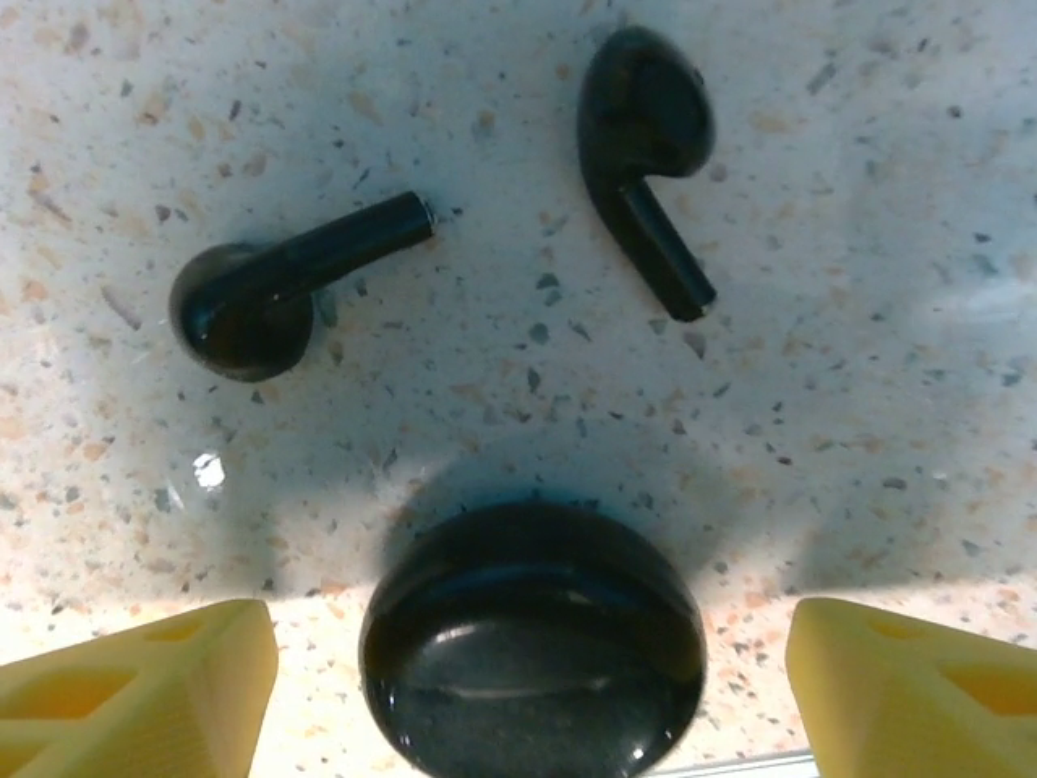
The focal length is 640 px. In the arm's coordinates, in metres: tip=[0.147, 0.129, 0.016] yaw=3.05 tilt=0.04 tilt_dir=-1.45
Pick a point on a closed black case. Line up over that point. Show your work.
Closed black case: pixel (533, 641)
Going straight down, the gripper lands at: (530, 631)
Gap right in the image ≈ 0.000 m
Gap up in the image ≈ 0.007 m
Image right, in the arm's axes = (cos(yaw), sin(yaw)) = (cos(3.05), sin(3.05)) = (-0.996, 0.091)
Image up, in the arm's axes = (-sin(yaw), cos(yaw)) = (-0.091, -0.996)
Move = gap right * image right + gap up * image up = 0.000 * (-0.996, 0.091) + 0.007 * (-0.091, -0.996) = (-0.001, -0.007) m
Target = tip + move = (0.147, 0.129) + (-0.001, -0.007) = (0.146, 0.122) m
Length of the move = sqrt((-0.001)^2 + (-0.007)^2) = 0.007 m
Lined up to begin with (within 0.02 m)? 0.007 < 0.02, so yes
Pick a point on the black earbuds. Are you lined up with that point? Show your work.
Black earbuds: pixel (310, 281)
Going straight down, the gripper lands at: (530, 631)
Gap right in the image ≈ -0.024 m
Gap up in the image ≈ 0.053 m
Image right, in the arm's axes = (cos(yaw), sin(yaw)) = (cos(3.05), sin(3.05)) = (-0.996, 0.091)
Image up, in the arm's axes = (-sin(yaw), cos(yaw)) = (-0.091, -0.996)
Move = gap right * image right + gap up * image up = -0.024 * (-0.996, 0.091) + 0.053 * (-0.091, -0.996) = (0.019, -0.055) m
Target = tip + move = (0.147, 0.129) + (0.019, -0.055) = (0.166, 0.074) m
Length of the move = sqrt(0.019^2 + (-0.055)^2) = 0.058 m
Lined up (within 0.02 m)? 0.058 >= 0.02, so no
